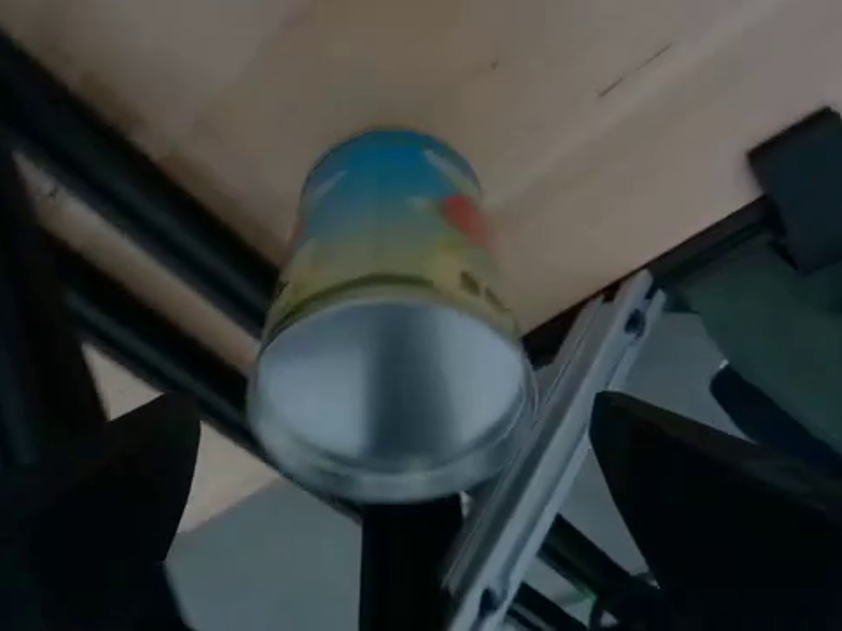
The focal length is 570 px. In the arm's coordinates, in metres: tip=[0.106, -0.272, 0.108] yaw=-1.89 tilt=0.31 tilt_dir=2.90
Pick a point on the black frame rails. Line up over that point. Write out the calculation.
Black frame rails: at (146, 207)
Spot straight below the gripper: (391, 304)
Gap right in the picture ≈ -0.085 m
Gap up in the picture ≈ -0.014 m, after correcting for the viewing angle (in raw pixels, the point is above the landing spot)
Picture right, in the arm's axes = (cos(yaw), sin(yaw)) = (cos(-1.89), sin(-1.89)) = (-0.314, -0.949)
Picture up, in the arm's axes = (-sin(yaw), cos(yaw)) = (0.949, -0.314)
Move = gap right · picture right + gap up · picture up = -0.085 · (-0.314, -0.949) + (-0.014) · (0.949, -0.314) = (0.013, 0.085) m
Goal = tip + move = (0.106, -0.272) + (0.013, 0.085) = (0.119, -0.187) m
Length of the move = √(0.013² + 0.085²) = 0.086 m
Lined up before moving (within 0.02 m)? 0.086 ≥ 0.02, so no
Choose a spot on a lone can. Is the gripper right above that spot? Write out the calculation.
Lone can: at (390, 365)
Spot straight below the gripper: (391, 304)
Gap right in the picture ≈ 0.001 m
Gap up in the picture ≈ -0.020 m
Picture right, in the arm's axes = (cos(yaw), sin(yaw)) = (cos(-1.89), sin(-1.89)) = (-0.314, -0.949)
Picture up, in the arm's axes = (-sin(yaw), cos(yaw)) = (0.949, -0.314)
Move = gap right · picture right + gap up · picture up = 0.001 · (-0.314, -0.949) + (-0.020) · (0.949, -0.314) = (-0.019, 0.005) m
Goal = tip + move = (0.106, -0.272) + (-0.019, 0.005) = (0.087, -0.267) m
Length of the move = √((-0.019)² + 0.005²) = 0.01965 m
Lined up (within 0.02 m)? 0.01965 < 0.02, so yes
